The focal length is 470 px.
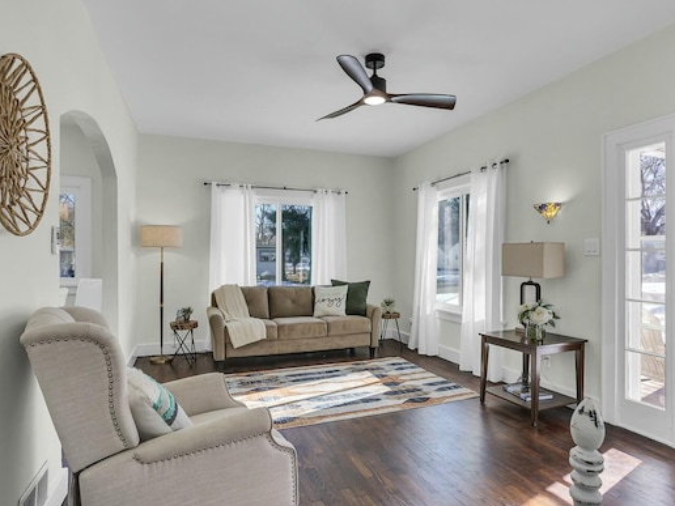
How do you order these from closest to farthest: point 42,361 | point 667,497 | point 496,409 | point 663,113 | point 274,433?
point 42,361 < point 274,433 < point 667,497 < point 663,113 < point 496,409

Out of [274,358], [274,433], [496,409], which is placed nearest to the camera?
[274,433]

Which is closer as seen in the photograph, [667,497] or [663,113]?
[667,497]

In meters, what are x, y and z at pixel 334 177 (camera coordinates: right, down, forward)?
(-0.04, -1.09, 6.76)

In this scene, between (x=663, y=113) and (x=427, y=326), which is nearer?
(x=663, y=113)

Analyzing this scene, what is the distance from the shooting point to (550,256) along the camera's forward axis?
367 centimetres

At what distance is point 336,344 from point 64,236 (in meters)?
3.47

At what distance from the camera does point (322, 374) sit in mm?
4888

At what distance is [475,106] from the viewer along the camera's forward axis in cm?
468

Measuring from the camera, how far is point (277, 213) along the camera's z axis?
21.6ft

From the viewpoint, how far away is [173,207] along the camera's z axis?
237 inches

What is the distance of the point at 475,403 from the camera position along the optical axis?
156 inches

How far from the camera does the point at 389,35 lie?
320 centimetres

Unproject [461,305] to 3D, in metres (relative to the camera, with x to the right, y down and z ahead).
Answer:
(1.46, 0.62, 5.51)

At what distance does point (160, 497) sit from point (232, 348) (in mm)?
3464

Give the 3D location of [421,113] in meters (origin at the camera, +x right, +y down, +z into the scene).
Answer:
(0.89, -1.47, 4.91)

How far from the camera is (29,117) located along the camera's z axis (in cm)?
199

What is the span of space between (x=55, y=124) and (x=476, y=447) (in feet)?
10.1

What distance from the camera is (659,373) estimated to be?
10.5ft

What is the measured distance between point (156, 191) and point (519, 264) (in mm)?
4407

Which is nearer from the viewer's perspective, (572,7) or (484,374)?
(572,7)

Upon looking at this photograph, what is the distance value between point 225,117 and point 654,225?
414cm

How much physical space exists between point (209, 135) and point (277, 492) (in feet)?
15.9
